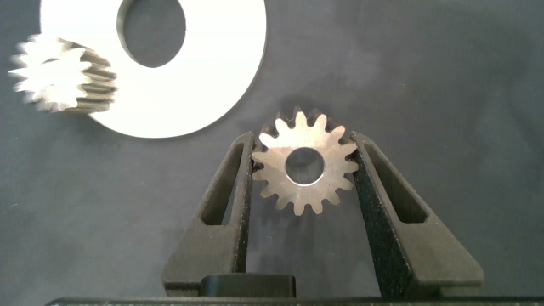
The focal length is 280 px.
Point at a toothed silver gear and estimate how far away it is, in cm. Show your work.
Pixel: (318, 136)
Edge pixels: (303, 112), (306, 204)
Apparent size = √((306 - 303)² + (204 - 112)²) = 92 px
True size ≈ 3.6 cm
Depth = focal length · true size / apparent size = 280 · 3.6 / 92 = 11.0 cm
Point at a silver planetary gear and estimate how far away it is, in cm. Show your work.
Pixel: (66, 76)
Edge pixels: (57, 110), (70, 42)
Apparent size = √((70 - 57)² + (110 - 42)²) = 69 px
True size ≈ 3.9 cm
Depth = focal length · true size / apparent size = 280 · 3.9 / 69 = 15.8 cm
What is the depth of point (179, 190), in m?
0.192
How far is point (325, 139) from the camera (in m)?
0.103
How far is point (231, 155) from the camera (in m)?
0.102
